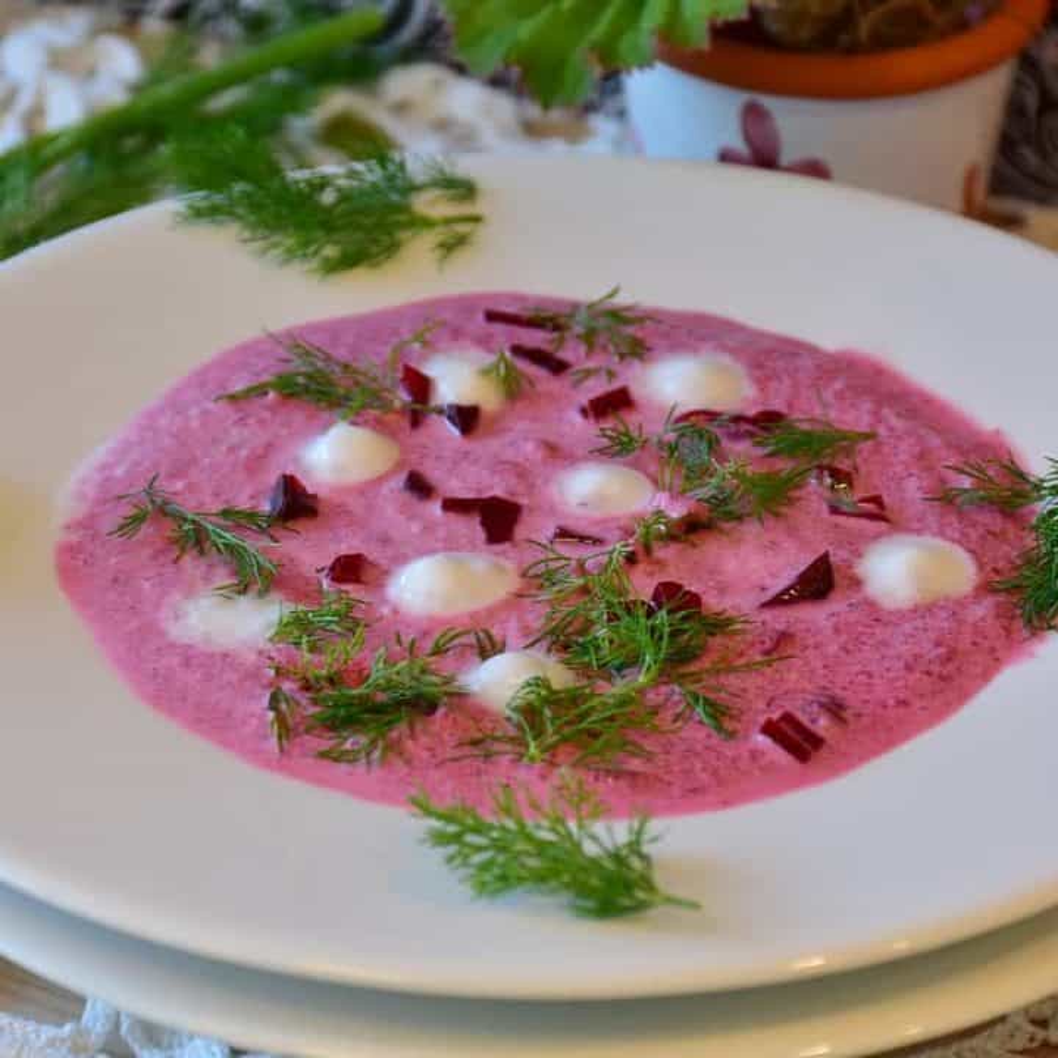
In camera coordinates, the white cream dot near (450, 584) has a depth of 489 millimetres.
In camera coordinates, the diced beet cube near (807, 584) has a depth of 494 millimetres.
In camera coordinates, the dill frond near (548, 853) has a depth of 426 millimetres.
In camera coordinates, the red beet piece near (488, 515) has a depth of 514 millimetres.
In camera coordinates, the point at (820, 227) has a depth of 599 millimetres.
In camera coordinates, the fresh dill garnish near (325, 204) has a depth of 600 millimetres.
